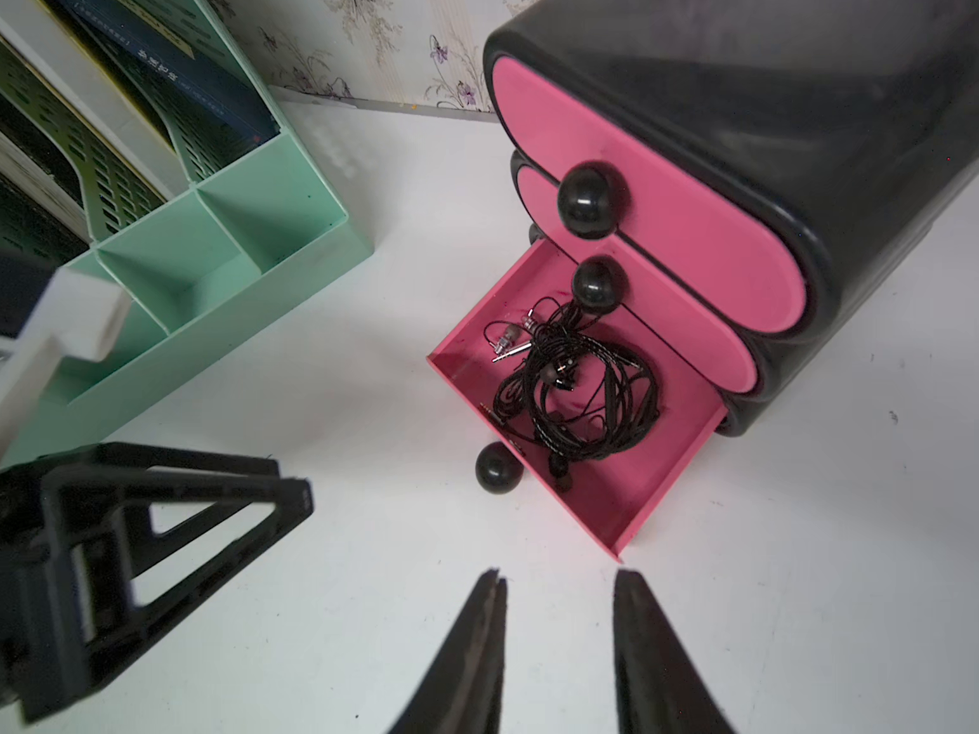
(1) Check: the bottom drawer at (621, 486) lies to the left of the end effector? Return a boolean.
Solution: False
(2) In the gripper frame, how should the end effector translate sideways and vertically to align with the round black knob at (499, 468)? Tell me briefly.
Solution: Shift 3.3 centimeters to the left and 9.0 centimeters down.
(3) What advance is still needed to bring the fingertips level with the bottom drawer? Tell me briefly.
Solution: It's 14.8 centimeters.
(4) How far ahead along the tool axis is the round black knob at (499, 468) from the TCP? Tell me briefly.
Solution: 14.3 centimeters forward.
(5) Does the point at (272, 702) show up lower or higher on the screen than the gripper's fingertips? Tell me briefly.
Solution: In the photo, the point at (272, 702) appears lower than the gripper's fingertips.
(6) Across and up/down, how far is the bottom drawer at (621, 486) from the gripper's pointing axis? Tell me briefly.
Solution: Shift 4.4 centimeters to the right and 10.8 centimeters down.
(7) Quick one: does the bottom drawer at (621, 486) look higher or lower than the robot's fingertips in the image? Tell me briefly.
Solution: In the image, the bottom drawer at (621, 486) appears higher than the robot's fingertips.
